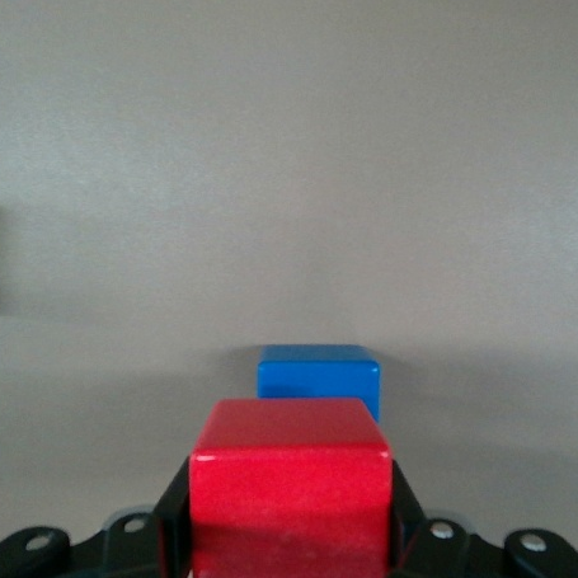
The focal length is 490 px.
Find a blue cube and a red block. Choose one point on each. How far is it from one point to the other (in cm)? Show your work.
Blue cube: at (294, 370), depth ≈ 19.6 cm
Red block: at (291, 474), depth ≈ 12.4 cm
Difference across the image ≈ 1.7 cm
Depth difference = 19.6 - 12.4 = 7.2 cm
Total distance = sqrt(difference across the image^2 + depth difference^2) = sqrt(1.7^2 + 7.2^2) = 7.4 cm
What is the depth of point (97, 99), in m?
0.23
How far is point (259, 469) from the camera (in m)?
0.12
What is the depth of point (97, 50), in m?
0.23
